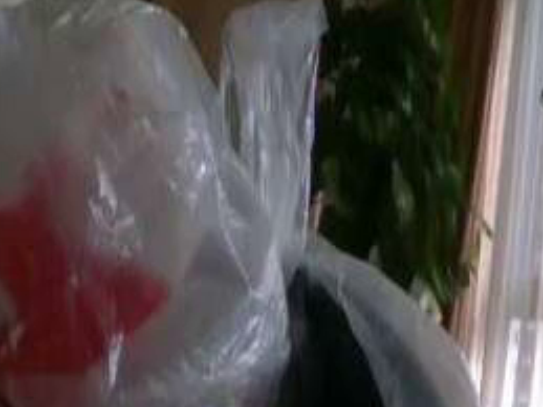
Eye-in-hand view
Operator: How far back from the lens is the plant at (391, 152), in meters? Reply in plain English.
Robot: Somewhere near 2.07 meters.
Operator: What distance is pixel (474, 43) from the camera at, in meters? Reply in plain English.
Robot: Estimated at 2.77 meters.
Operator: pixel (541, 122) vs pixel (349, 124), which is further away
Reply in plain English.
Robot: Pixel (541, 122) is the farther one.
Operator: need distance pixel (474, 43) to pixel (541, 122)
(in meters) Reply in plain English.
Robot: That's roughly 0.39 meters.
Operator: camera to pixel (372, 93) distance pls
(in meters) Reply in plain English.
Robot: Estimated at 2.08 meters.
